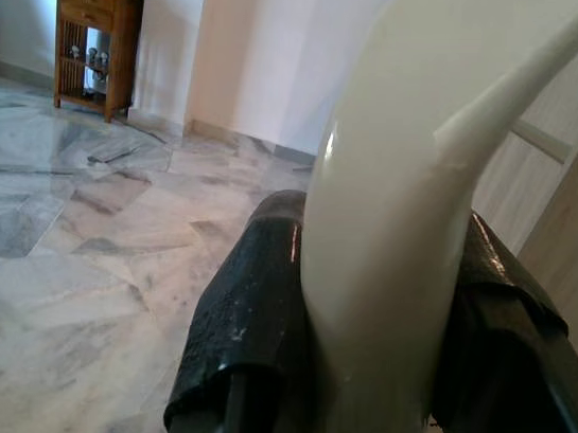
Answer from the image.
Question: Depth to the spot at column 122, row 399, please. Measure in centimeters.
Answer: The spot at column 122, row 399 sits about 93.5 centimeters away.

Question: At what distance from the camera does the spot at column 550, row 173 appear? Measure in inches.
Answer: I'd say 24.1 inches.

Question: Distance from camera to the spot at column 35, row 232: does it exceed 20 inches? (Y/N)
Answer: Y

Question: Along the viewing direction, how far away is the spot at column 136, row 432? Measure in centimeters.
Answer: Close to 88.2 centimeters.

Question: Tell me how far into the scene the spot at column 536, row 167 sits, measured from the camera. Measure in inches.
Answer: I'd estimate 25.7 inches.

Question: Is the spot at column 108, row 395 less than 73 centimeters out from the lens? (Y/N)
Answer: N

